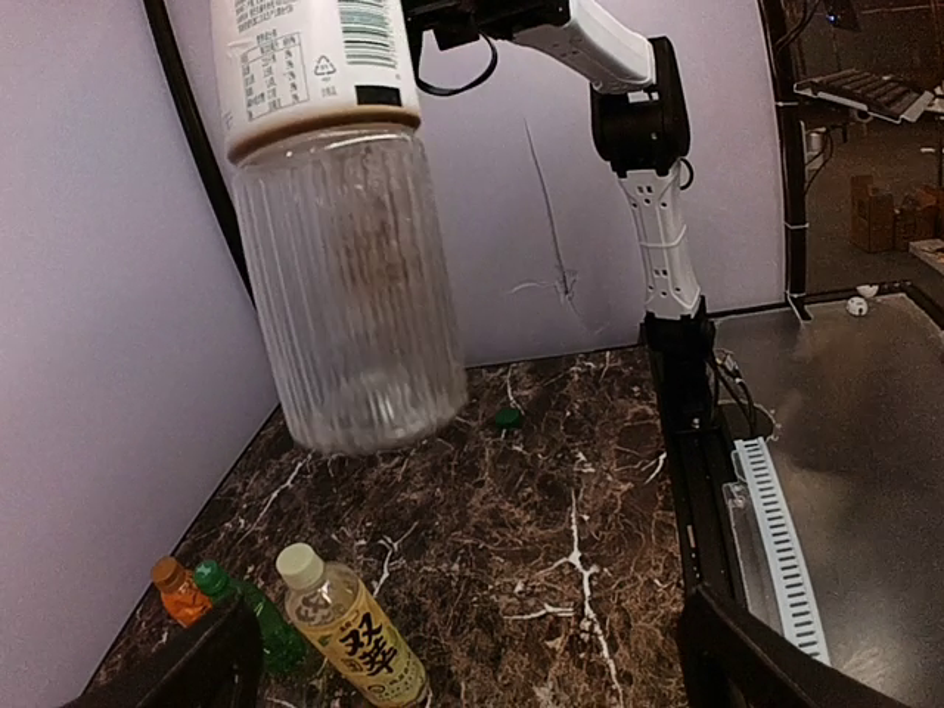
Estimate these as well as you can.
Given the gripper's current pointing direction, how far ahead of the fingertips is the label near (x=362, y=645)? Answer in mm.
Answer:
Around 152 mm forward.
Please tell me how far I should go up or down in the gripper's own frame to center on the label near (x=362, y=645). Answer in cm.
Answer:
You'd move 24.5 cm down.
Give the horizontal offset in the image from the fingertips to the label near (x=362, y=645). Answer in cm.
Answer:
Looks like 7.6 cm left.
